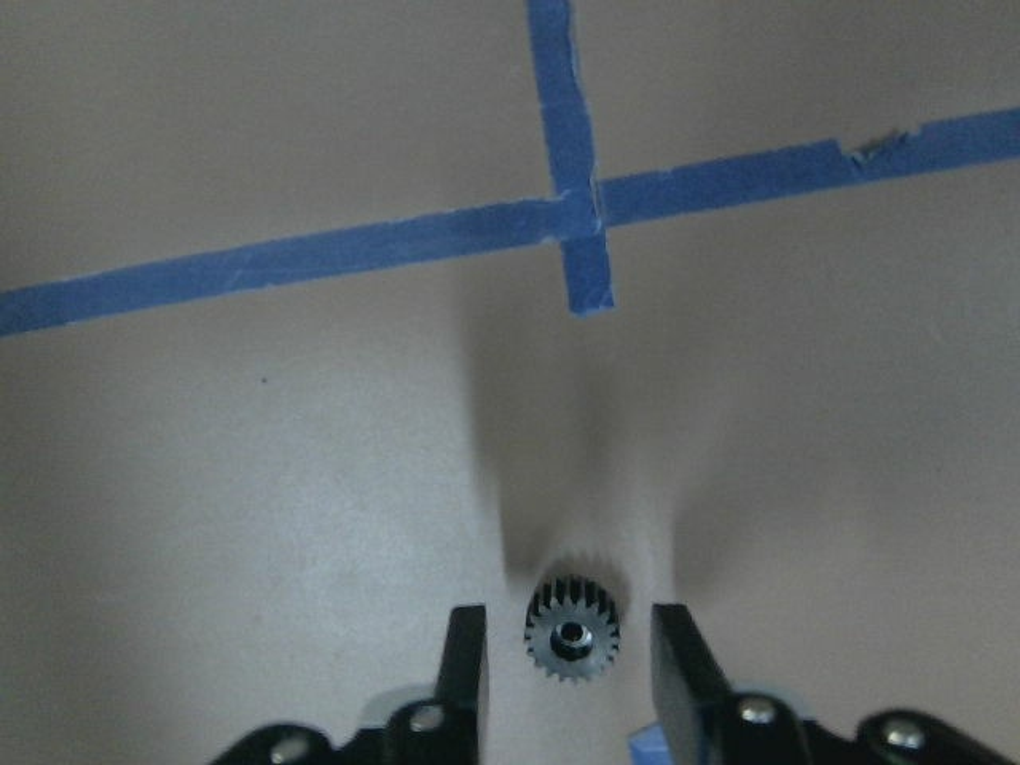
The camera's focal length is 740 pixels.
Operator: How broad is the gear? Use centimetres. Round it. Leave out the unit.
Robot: 2
